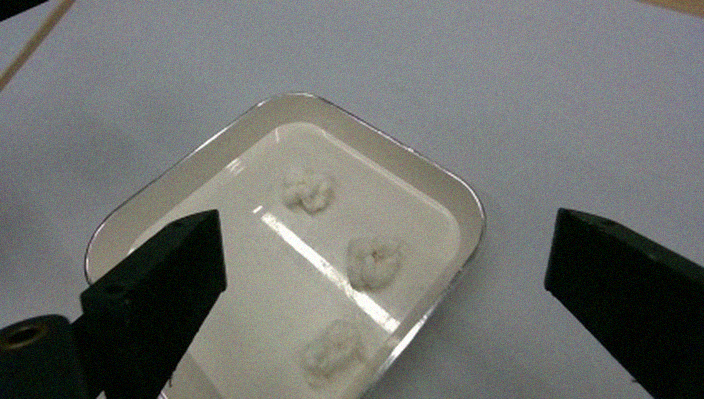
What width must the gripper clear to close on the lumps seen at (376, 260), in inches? 0.9
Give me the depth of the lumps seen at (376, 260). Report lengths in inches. 6.3
